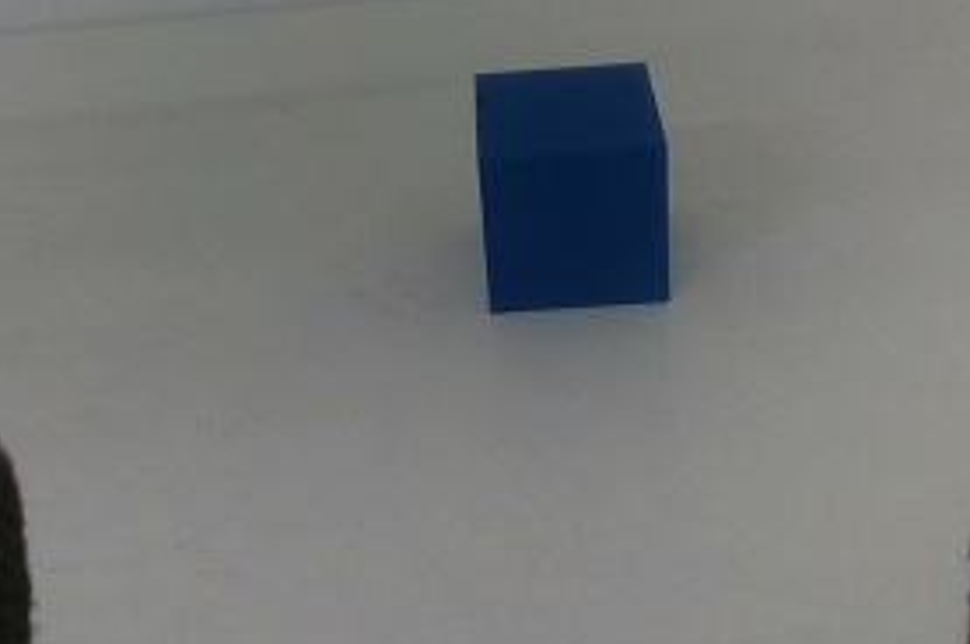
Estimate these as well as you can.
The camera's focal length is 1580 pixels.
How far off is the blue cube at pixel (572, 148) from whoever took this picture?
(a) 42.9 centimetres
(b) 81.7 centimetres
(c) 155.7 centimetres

(a) 42.9 centimetres

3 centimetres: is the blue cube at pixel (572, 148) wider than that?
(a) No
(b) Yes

(b) Yes

